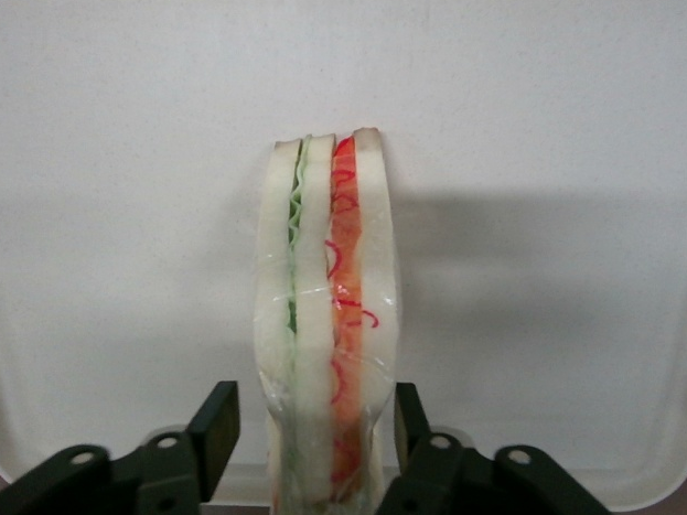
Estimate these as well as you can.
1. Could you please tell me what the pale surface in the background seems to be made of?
It seems to be made of smooth white plastic.
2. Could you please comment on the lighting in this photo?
The lighting is rather dim and soft, with grey shadows falling across the pale background.
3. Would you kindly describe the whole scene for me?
A wrapped sandwich with pale bread and green and reddish-orange layers stands out against a white, tray-like surface with rounded corners. Two black gripper fingers reach in from the bottom of the view, one on each side of it.
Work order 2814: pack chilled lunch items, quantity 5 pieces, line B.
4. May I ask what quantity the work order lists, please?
5 pieces
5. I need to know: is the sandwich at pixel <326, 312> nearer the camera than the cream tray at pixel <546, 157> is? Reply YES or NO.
YES.
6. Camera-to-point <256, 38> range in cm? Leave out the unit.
17.8
